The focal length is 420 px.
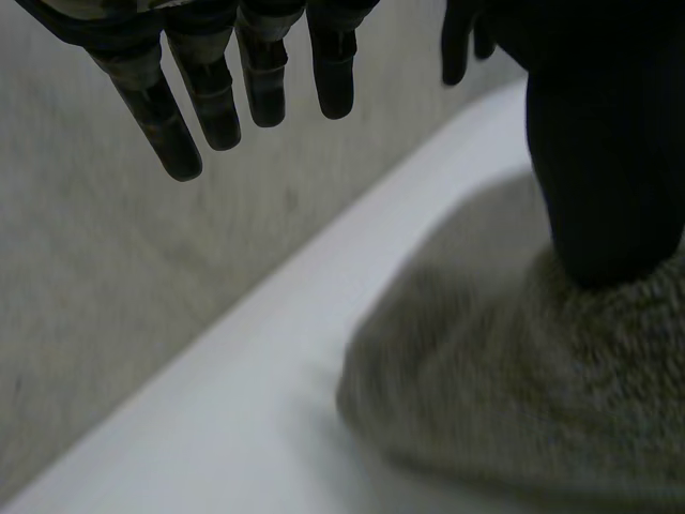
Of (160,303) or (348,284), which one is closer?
(348,284)

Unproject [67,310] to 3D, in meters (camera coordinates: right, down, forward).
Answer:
(-0.342, 0.061, 0.518)

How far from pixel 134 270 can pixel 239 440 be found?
35.0 centimetres

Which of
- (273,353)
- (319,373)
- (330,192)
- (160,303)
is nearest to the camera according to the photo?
(319,373)

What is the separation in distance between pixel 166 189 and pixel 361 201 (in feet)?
0.972

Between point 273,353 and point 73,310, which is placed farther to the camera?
point 73,310

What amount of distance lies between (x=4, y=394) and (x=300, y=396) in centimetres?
42.0

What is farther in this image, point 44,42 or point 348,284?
point 44,42

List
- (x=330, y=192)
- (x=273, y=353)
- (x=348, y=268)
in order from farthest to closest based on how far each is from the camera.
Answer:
(x=330, y=192)
(x=348, y=268)
(x=273, y=353)

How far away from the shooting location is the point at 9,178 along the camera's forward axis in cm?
48.9

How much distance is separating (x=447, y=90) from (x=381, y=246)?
509mm

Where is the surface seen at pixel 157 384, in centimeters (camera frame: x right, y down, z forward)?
(-23.0, 15.4, 51.9)

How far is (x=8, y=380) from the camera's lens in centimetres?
48.9

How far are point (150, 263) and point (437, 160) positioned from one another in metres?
0.428

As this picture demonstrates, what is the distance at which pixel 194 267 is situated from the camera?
59.0 cm

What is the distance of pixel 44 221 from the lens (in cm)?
50.5

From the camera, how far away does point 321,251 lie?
0.577 m

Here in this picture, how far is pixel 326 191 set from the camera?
688 mm

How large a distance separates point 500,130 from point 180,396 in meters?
0.497

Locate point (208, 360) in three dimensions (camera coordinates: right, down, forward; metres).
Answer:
(-0.155, 0.114, 0.481)

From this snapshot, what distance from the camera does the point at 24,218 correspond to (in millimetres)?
496

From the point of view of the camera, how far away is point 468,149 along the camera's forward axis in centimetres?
55.8

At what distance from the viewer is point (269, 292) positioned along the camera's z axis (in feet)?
1.849
